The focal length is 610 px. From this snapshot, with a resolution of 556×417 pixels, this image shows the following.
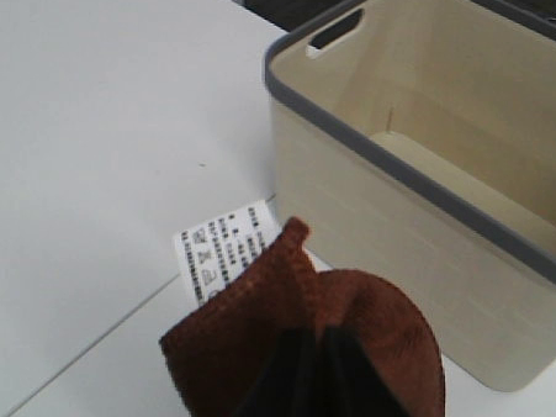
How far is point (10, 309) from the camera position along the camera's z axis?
606mm

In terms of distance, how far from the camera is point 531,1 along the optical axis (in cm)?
232.7

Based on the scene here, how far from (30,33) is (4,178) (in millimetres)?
278

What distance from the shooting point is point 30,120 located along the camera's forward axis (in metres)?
0.776

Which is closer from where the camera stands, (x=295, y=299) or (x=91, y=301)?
(x=295, y=299)

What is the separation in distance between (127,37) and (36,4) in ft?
0.531

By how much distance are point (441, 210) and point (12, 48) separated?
67.6 centimetres

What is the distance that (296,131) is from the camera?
0.535 m

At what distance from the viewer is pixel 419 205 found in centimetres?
46.6

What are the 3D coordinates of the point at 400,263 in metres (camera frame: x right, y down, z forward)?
(0.109, 0.049, 0.537)

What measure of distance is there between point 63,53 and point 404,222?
1.924 feet

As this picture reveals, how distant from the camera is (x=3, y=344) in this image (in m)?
0.582

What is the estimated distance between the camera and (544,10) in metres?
2.292

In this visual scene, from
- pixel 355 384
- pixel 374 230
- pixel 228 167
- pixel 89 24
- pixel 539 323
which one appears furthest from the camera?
pixel 89 24

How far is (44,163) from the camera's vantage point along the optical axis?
0.729 metres

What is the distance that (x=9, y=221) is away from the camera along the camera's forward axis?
2.212 feet

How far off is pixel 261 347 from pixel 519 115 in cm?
59.2

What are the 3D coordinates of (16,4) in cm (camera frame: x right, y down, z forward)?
(-38.6, -30.2, 93.7)

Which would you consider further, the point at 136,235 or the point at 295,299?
the point at 136,235

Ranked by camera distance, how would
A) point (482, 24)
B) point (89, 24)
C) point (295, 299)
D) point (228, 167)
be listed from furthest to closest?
1. point (89, 24)
2. point (228, 167)
3. point (482, 24)
4. point (295, 299)

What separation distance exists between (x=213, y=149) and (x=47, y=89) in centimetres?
24.3

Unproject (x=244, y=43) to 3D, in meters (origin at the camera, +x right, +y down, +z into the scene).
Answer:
(-0.048, -0.239, 0.890)

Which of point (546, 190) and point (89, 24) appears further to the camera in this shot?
point (89, 24)
